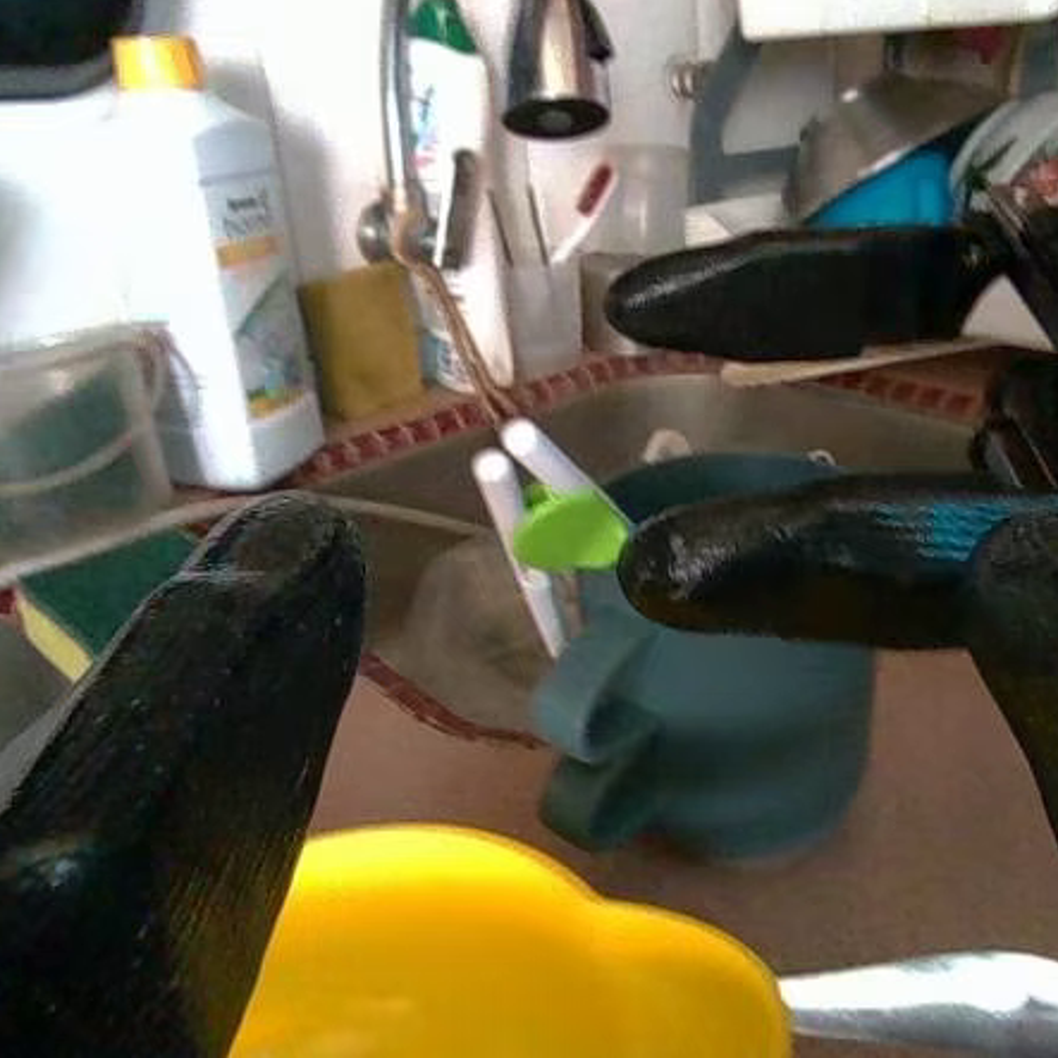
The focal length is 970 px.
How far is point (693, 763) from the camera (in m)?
0.24
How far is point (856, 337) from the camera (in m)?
0.21
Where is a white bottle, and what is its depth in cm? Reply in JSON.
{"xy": [199, 187], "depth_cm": 45.4}
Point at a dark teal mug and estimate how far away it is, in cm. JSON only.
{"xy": [720, 746], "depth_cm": 23.3}
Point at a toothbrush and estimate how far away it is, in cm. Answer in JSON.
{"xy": [603, 180], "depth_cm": 68.3}
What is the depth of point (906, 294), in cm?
20.5
